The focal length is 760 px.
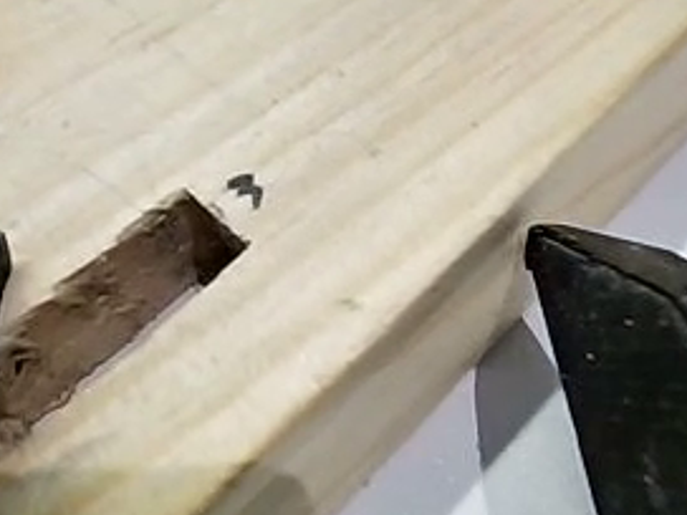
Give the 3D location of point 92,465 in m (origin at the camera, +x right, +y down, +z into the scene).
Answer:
(-0.027, 0.022, 0.080)

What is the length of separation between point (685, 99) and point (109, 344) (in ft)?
0.311

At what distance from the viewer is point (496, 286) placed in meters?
0.106

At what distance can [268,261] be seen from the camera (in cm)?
9.3

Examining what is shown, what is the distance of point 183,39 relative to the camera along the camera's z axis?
0.122 meters

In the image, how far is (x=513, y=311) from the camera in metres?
0.116

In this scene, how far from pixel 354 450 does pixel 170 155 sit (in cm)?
4.8

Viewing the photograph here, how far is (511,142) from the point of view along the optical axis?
10.3 cm

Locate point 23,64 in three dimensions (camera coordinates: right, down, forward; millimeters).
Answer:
(-55, -33, 124)

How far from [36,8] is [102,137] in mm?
40

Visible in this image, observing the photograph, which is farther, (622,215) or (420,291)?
(622,215)

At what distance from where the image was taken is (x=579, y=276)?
3.44 inches

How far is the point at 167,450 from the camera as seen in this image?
80 millimetres

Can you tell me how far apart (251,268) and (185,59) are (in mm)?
45

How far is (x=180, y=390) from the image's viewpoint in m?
0.084

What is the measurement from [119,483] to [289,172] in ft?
0.147

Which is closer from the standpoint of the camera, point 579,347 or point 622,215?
point 579,347

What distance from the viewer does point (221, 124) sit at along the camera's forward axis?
110mm

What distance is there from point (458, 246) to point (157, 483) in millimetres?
44

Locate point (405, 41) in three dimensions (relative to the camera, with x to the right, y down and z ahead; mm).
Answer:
(9, -33, 115)
